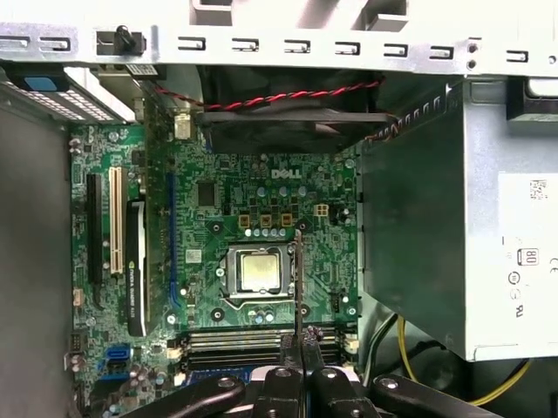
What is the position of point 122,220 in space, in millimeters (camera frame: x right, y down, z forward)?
(-126, 6, 280)

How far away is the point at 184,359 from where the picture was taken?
28.4 centimetres

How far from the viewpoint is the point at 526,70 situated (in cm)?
15.9

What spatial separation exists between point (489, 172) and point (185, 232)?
0.23m

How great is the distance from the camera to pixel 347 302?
12.23 inches

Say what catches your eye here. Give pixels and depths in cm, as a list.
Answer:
- processor socket (259, 271): 29.7 cm
- power supply (462, 226): 17.3 cm
- fan (288, 131): 19.4 cm

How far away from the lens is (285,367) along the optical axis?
116 millimetres

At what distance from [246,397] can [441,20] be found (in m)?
0.38

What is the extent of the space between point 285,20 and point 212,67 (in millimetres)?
201

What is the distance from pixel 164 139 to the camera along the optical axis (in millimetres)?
266

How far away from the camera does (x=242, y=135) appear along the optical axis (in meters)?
0.21

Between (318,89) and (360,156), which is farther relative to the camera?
(360,156)

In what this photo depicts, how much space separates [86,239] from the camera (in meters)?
0.29

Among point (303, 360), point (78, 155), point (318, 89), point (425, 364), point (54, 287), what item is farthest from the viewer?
point (425, 364)

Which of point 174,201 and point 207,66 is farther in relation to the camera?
point 174,201

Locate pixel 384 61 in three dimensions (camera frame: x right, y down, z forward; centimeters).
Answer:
(4.7, -6.7, 15.1)

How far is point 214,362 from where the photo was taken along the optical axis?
29.5cm

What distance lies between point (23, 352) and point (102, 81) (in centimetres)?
18.6
